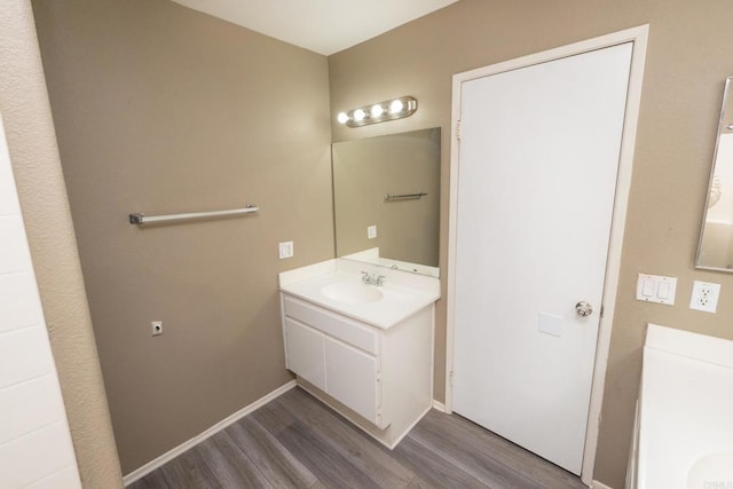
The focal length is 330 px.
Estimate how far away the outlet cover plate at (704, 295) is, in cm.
124.8
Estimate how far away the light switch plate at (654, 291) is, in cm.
134.1
